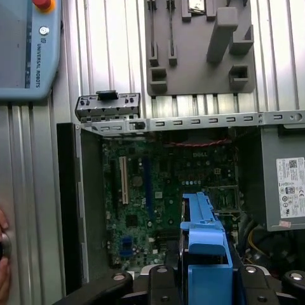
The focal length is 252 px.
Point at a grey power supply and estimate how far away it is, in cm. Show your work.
Pixel: (295, 184)
Edges: (279, 126), (287, 229)
Size in pixels = sqrt((287 - 279)**2 + (229 - 126)**2) = 103 px
True size ~ 13.3 cm
Depth = focal length * true size / size in pixels = 252 * 13.3 / 103 = 32.5 cm
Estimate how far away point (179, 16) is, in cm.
48.2
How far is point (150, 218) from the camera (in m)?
0.46
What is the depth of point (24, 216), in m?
0.48
